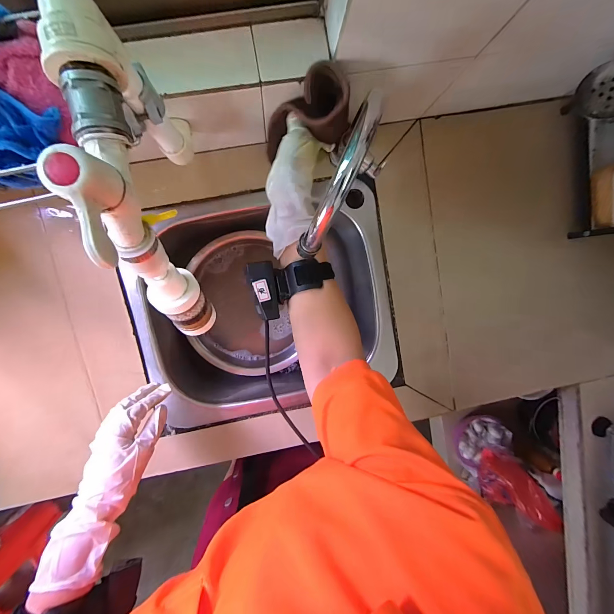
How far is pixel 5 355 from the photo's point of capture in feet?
1.559

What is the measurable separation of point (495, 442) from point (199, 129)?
4.190ft

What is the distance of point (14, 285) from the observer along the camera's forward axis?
46.7cm

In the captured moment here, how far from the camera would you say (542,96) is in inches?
18.21

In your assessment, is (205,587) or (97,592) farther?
(97,592)

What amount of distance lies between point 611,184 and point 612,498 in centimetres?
54.9

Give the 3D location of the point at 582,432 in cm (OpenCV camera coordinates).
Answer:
(53.0, 24.3, 56.3)

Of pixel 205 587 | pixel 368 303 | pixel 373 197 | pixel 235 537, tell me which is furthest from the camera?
pixel 368 303

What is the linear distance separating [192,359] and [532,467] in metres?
1.245

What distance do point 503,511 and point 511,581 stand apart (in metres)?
1.219

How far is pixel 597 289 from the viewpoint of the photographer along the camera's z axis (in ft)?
2.035

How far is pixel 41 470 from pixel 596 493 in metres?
1.014

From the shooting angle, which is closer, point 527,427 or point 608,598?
point 608,598

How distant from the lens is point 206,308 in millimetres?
287

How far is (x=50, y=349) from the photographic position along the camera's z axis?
0.489 m

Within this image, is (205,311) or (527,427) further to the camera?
(527,427)

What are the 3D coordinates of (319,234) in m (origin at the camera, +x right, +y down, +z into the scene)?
(0.012, -0.066, 0.265)

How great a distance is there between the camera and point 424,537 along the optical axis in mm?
183

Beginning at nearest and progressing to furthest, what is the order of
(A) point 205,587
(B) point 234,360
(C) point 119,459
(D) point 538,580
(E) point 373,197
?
(A) point 205,587
(C) point 119,459
(E) point 373,197
(B) point 234,360
(D) point 538,580

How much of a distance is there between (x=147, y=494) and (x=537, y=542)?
1512 mm

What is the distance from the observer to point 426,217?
498mm

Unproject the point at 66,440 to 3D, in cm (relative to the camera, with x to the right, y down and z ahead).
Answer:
(-43.5, 24.2, 52.9)

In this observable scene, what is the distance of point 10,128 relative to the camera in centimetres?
23.0
